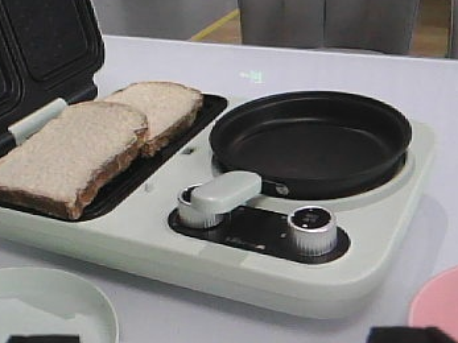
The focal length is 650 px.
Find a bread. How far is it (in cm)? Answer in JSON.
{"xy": [56, 172], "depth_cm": 50.8}
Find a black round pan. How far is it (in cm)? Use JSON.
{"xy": [316, 145], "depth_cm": 56.1}
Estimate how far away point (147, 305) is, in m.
0.48
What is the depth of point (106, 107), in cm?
58.1
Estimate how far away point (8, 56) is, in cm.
60.3
